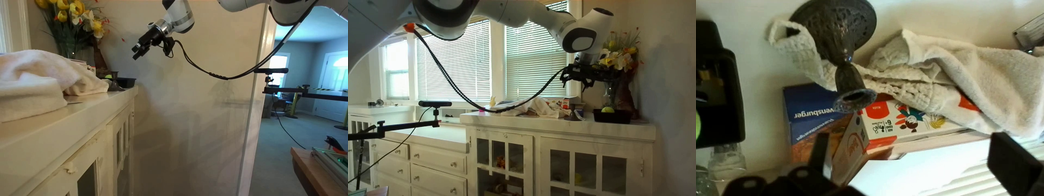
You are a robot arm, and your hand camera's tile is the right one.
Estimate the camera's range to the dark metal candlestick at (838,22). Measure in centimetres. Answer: About 27.9 cm.
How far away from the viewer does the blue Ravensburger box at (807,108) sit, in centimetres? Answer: About 35.4 cm.
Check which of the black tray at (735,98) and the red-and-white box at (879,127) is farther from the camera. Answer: The red-and-white box.
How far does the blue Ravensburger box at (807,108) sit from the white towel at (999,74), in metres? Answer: About 0.243 m.
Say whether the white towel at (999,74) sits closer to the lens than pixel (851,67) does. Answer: No.
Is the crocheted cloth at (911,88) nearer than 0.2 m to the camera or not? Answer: No.
